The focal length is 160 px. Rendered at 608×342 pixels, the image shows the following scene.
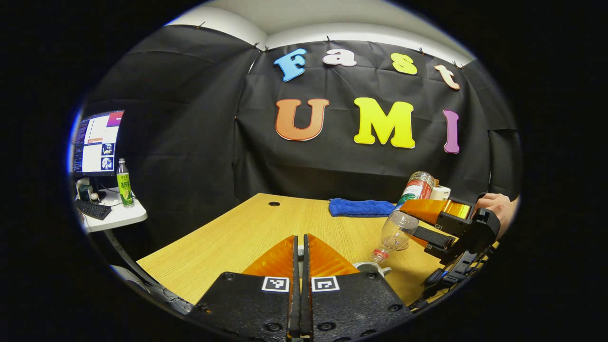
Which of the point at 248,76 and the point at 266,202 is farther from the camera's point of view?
the point at 248,76

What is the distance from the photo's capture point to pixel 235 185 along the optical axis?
878 millimetres

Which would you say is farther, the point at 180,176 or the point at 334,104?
the point at 334,104

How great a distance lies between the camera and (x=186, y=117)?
554mm

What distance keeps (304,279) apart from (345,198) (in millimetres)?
722

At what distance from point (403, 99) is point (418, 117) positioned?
0.478ft

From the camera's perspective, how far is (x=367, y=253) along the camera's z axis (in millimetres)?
302

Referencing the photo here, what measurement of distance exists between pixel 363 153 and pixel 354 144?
0.070 m

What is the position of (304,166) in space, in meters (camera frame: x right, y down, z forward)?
(0.011, -0.048, 0.783)

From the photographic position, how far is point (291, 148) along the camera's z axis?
2.646 feet

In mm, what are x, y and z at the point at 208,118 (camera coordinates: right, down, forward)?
(-525, -349, 675)

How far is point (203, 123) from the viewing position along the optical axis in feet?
2.138

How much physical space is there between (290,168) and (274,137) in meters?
0.228

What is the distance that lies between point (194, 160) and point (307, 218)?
0.644 metres

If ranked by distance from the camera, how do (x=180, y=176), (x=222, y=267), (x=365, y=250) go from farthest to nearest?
(x=180, y=176)
(x=365, y=250)
(x=222, y=267)

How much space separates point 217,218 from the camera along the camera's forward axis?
1.349 feet

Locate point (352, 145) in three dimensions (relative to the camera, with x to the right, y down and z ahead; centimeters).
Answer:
(25.5, -16.8, 73.0)

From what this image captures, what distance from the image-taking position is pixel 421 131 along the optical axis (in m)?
0.603

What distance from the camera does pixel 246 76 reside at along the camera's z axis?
2.765 ft

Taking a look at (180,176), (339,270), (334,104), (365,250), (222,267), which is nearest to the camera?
(339,270)

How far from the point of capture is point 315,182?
2.573ft

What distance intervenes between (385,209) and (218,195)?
874mm

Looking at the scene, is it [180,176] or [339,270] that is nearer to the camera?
[339,270]
